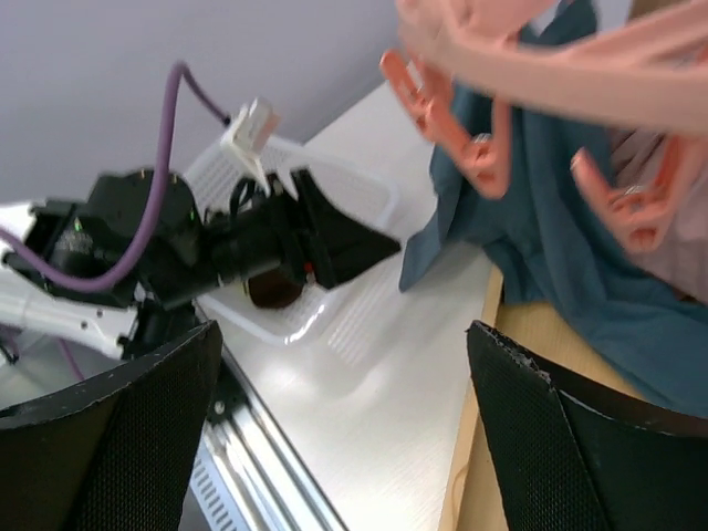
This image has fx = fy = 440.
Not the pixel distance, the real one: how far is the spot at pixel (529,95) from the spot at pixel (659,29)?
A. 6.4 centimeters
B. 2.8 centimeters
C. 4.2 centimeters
C. 4.2 centimeters
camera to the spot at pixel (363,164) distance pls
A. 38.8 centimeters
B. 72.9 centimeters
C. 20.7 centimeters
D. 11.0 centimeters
B. 72.9 centimeters
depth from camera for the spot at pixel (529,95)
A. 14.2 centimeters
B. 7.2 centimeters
A. 14.2 centimeters
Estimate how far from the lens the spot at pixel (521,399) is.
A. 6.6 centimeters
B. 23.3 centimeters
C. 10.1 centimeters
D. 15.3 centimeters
C. 10.1 centimeters
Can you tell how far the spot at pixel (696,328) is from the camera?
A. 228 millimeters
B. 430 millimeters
B. 430 millimeters
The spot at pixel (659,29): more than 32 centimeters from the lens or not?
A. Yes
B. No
B. No
